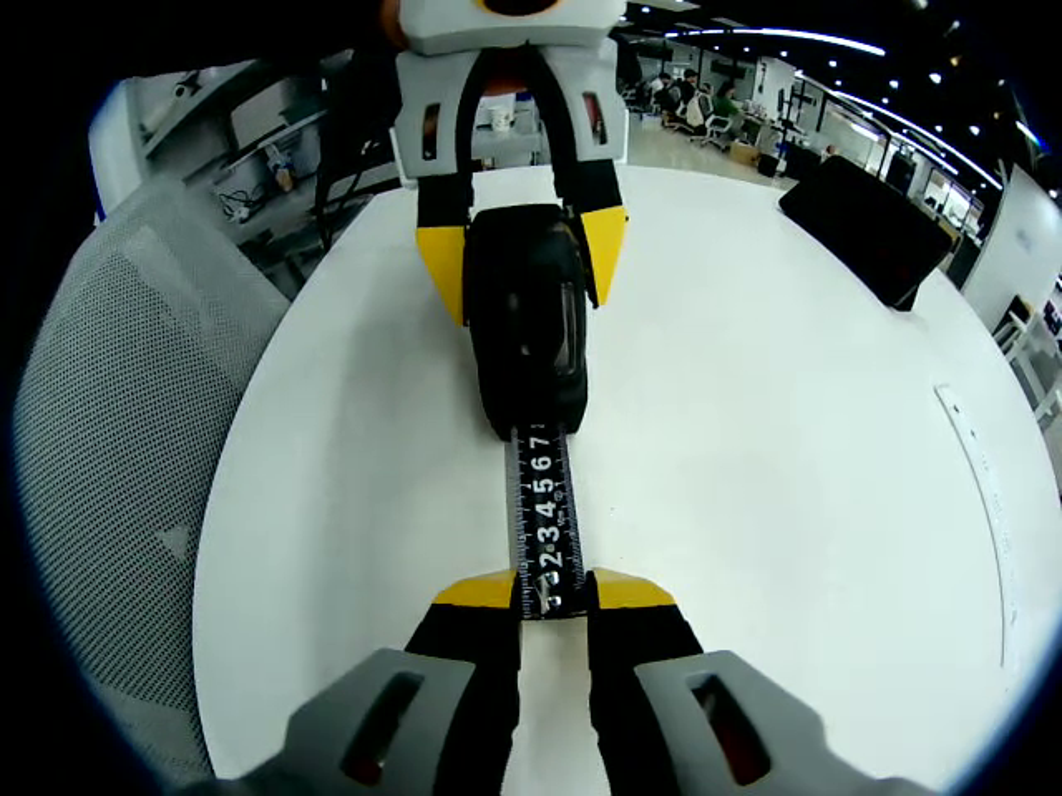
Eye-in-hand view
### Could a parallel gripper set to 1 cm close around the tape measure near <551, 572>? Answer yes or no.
No.

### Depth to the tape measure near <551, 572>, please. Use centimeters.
The estimated depth of the tape measure near <551, 572> from the camera is 11.3 cm.

